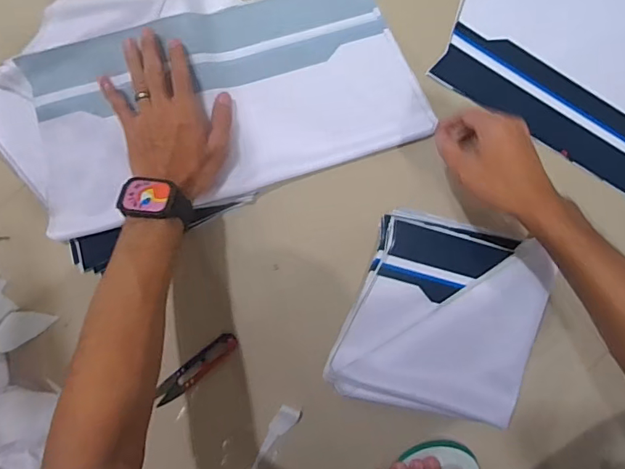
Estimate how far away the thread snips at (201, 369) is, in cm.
55.7
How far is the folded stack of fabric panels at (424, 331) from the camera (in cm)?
56.5
